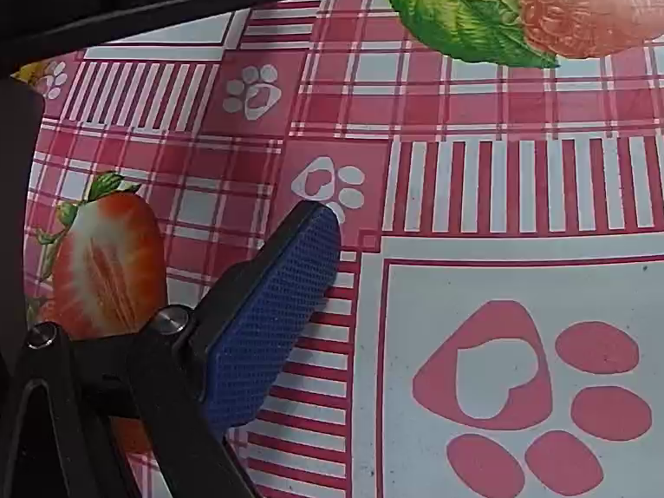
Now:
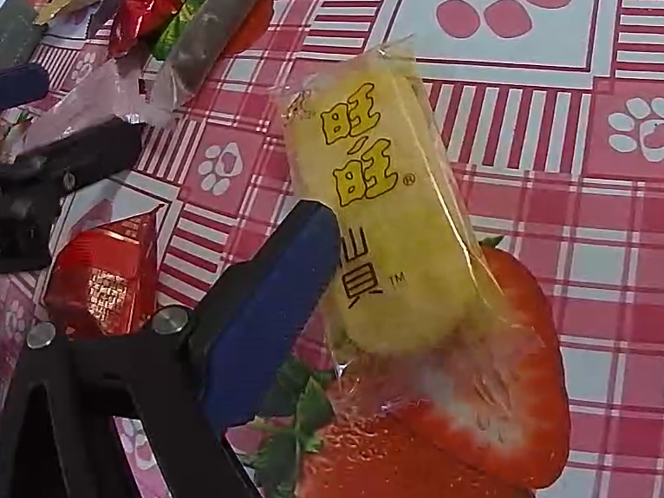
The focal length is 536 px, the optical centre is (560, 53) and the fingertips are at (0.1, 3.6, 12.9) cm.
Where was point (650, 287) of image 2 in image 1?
[231, 229]
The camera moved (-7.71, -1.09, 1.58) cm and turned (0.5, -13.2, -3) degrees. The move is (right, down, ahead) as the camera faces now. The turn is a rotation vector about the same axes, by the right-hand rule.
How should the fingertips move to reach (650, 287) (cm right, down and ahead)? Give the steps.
In image 1: (231, 229)
Lens distortion: too large to triangulate
Depth: about 11.0 cm
Right of the camera: about 2.0 cm
Down from the camera: about 5.2 cm
From the fingertips = (right, down, depth) - fingertips = (2.0, 5.2, 11.0) - (0.1, 3.6, 12.9) = (1.9, 1.6, -1.9) cm
If I closed now, would that point be between the fingertips? yes
